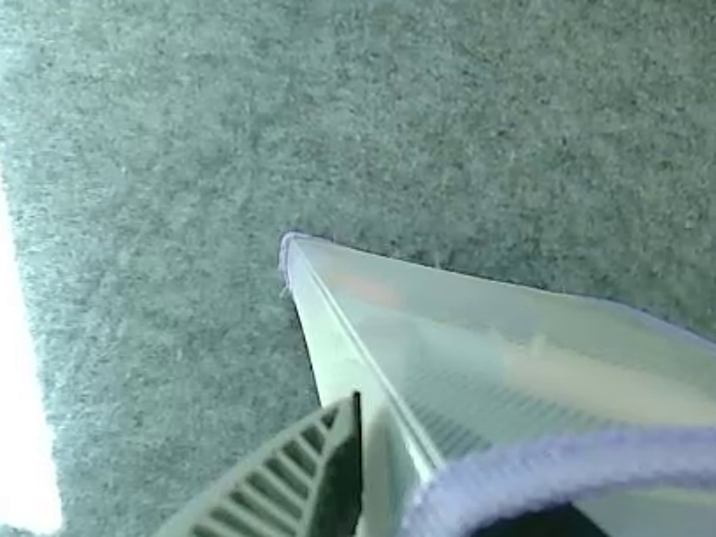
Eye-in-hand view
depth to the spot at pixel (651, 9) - 15 inches
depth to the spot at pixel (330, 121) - 13 inches
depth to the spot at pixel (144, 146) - 12 inches
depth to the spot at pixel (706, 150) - 14 inches
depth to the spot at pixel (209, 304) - 12 inches
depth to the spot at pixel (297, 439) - 5 inches
